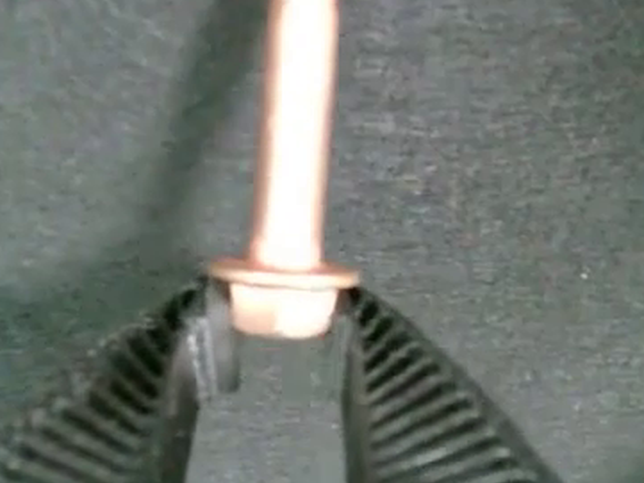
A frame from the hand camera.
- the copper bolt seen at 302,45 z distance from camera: 11.4 cm.
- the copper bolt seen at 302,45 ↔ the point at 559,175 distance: 6.5 cm.
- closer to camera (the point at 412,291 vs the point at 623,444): The point at 412,291.
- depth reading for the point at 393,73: 13.8 cm.
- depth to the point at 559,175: 15.5 cm.
